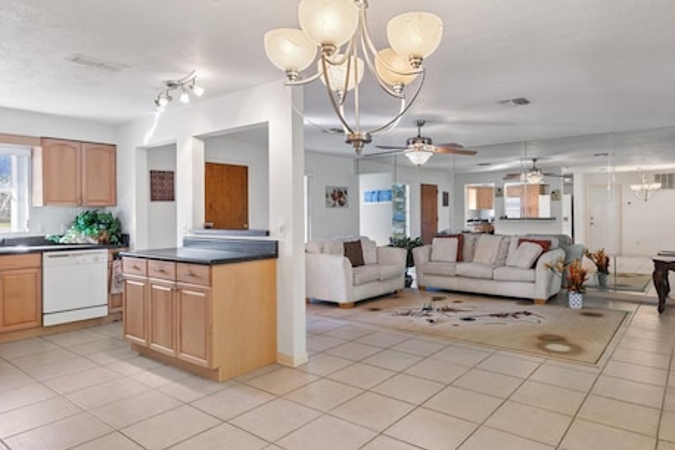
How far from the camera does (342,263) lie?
5.84 meters

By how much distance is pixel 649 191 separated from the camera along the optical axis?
671cm

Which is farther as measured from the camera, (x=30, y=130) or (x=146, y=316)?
(x=30, y=130)

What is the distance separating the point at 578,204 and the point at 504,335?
145 inches

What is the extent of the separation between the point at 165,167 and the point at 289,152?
10.2 feet

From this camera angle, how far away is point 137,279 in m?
4.10

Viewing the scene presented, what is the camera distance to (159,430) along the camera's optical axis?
275cm

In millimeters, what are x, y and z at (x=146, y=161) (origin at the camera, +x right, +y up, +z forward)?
(-2327, 786, 5748)

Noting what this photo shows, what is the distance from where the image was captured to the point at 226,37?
9.84 feet

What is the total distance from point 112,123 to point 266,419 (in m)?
4.59

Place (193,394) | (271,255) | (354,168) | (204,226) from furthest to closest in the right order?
1. (354,168)
2. (204,226)
3. (271,255)
4. (193,394)

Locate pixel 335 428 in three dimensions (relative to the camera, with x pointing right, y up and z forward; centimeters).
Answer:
(0, -118, 263)

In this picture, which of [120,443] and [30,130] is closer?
[120,443]

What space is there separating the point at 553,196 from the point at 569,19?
519 cm

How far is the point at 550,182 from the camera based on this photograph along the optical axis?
23.6ft

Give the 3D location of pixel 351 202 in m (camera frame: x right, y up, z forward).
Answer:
(0.32, 0.46, 9.33)

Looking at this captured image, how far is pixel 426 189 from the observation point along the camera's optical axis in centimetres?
925

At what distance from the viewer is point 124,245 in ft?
18.8

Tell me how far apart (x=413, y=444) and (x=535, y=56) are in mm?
2803

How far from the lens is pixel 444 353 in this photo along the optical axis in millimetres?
3919

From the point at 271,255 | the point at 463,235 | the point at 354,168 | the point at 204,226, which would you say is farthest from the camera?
the point at 354,168

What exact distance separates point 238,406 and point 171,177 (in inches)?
160

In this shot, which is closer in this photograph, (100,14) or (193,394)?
(100,14)
